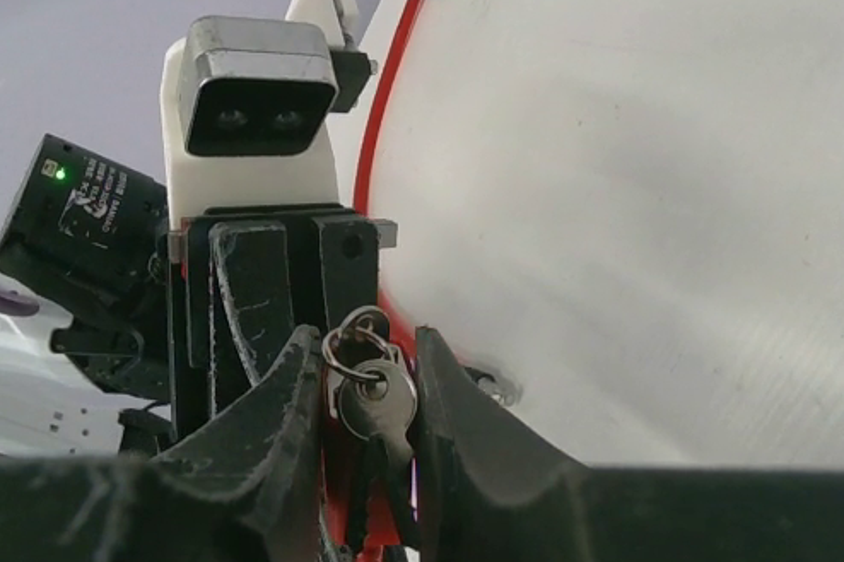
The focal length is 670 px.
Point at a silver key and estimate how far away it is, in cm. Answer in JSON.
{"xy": [381, 407], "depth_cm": 11.8}
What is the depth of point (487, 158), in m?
0.47
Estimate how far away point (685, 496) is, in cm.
3.3
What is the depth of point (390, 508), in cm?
11.8
